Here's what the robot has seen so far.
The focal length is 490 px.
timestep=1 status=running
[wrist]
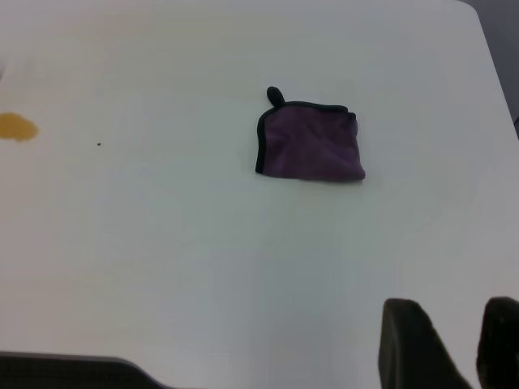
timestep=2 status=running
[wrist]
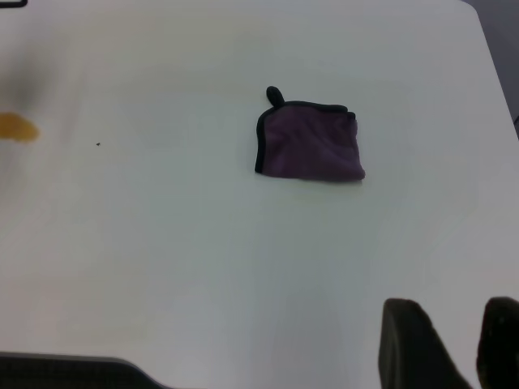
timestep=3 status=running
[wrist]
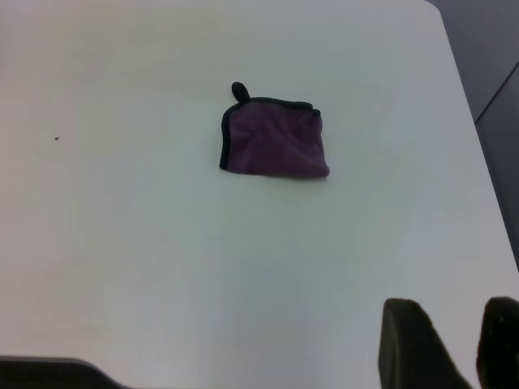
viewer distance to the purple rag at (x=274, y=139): 58.0 cm.
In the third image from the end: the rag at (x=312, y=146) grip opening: 12.0 cm.
